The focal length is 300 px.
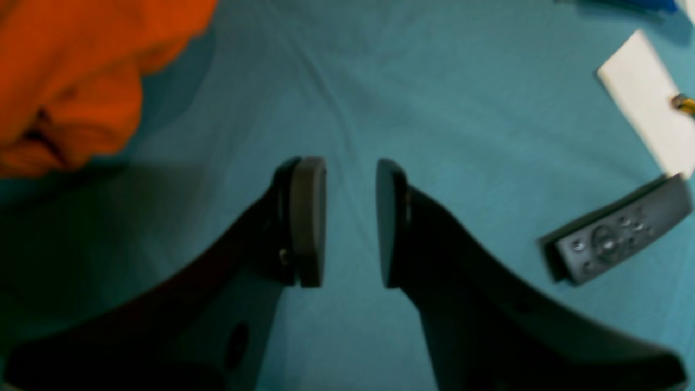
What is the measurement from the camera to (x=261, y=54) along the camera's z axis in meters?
0.204

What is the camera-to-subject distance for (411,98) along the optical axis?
0.223 m

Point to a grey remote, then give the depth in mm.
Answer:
(613,239), 233 mm

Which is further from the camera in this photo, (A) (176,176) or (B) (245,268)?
(A) (176,176)

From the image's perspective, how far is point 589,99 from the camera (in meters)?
0.256

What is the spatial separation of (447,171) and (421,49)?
0.315ft

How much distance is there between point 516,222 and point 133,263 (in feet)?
0.876

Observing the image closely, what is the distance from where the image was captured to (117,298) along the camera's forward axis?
0.576 ft

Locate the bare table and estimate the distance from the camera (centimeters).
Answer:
[434, 81], 22.8 centimeters

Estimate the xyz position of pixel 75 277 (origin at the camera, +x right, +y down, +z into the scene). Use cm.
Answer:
(-16.0, 4.8, 17.2)

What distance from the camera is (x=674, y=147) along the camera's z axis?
273mm

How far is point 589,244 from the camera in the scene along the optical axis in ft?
0.750

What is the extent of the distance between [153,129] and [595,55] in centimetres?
36.1

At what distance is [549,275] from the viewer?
0.234 meters

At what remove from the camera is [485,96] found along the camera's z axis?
9.25 inches

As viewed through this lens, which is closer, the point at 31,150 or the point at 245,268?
the point at 245,268

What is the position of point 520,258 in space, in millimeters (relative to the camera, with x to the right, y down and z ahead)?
(134, 48, 230)

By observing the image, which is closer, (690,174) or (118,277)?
(118,277)

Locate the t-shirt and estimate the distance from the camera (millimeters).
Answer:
[65, 70], 125 millimeters

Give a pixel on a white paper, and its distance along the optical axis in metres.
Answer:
(646,97), 0.270 metres

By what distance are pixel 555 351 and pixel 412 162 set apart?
182mm
